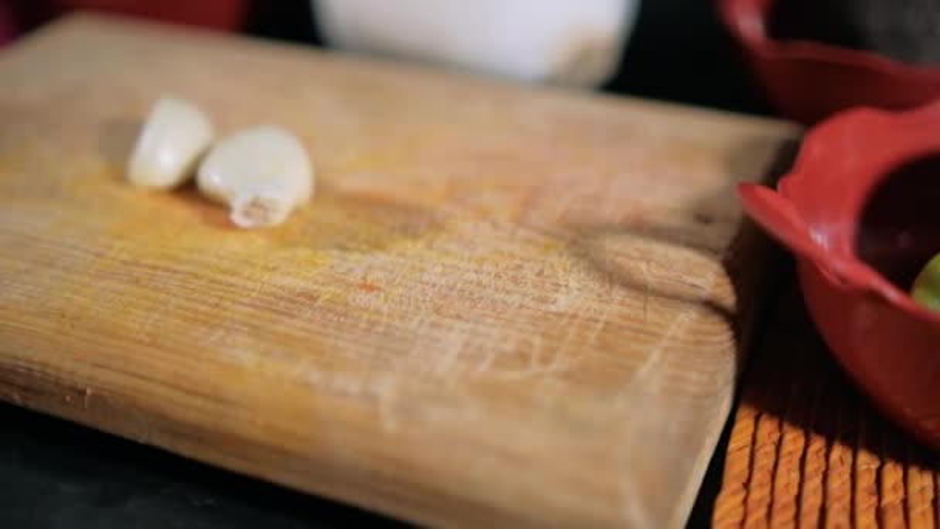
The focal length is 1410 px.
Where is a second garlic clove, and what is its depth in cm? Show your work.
Location: (258, 175)
Edge pixels: (197, 177), (313, 175)
Apparent span = √((313 − 197)² + (177 − 175)²) = 116 px
True span ≈ 2.3 cm
Distance = focal length × true span / apparent span = 1410 × 2.3 / 116 = 28.0 cm
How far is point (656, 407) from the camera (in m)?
0.230
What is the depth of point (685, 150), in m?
0.298
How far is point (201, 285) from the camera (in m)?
0.258
